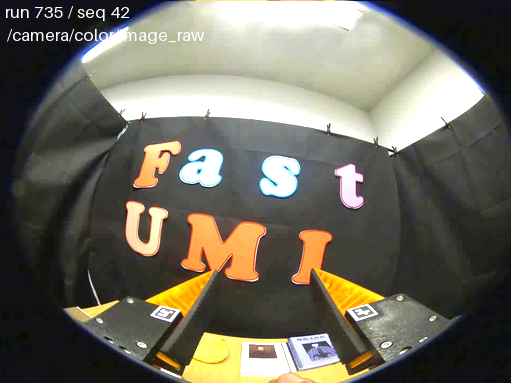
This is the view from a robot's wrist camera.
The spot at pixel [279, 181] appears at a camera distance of 88.3 centimeters.
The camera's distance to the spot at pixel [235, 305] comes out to 61.8 centimeters.
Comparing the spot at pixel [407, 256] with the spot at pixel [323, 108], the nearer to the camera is the spot at pixel [407, 256].
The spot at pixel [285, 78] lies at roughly 179.1 centimeters from the camera.
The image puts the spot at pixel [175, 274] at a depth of 66.8 centimeters.
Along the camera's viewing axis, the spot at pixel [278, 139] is 100.4 centimeters out.
